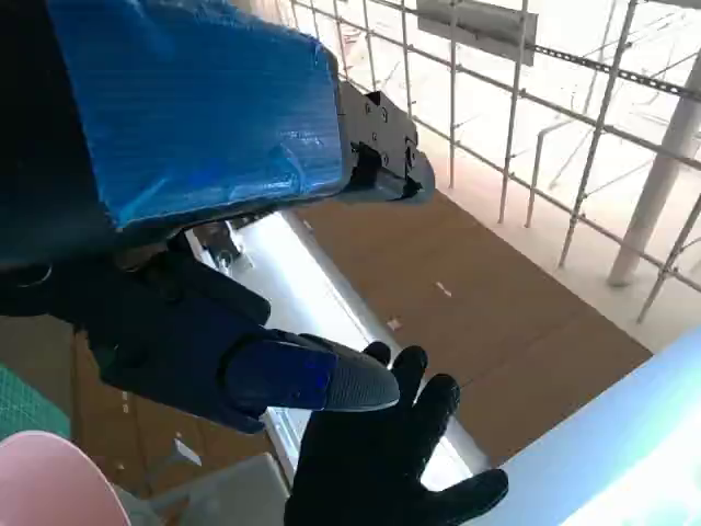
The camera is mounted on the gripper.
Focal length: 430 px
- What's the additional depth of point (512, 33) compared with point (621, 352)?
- 2.3 ft
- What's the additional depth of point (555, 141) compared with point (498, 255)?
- 1.2 ft
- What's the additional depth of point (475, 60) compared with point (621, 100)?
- 2.0 ft
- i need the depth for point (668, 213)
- 7.5 ft
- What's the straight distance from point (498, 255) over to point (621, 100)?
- 3.6 ft
